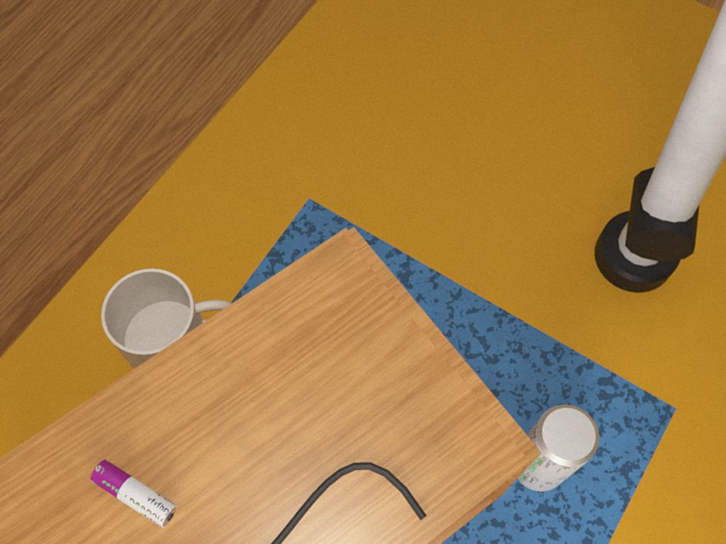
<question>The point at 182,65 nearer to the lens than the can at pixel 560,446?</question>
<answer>no</answer>
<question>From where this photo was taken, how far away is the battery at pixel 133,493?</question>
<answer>The battery at pixel 133,493 sits about 63.0 cm away.</answer>
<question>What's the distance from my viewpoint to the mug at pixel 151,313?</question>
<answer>It's 91.8 cm away.</answer>
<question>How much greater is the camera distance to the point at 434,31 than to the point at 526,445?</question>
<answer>Just about 40.9 cm.</answer>
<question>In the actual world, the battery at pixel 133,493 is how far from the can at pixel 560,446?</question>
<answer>Straight line: 34.8 cm.</answer>
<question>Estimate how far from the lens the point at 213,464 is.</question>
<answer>65.7 cm, roughly.</answer>
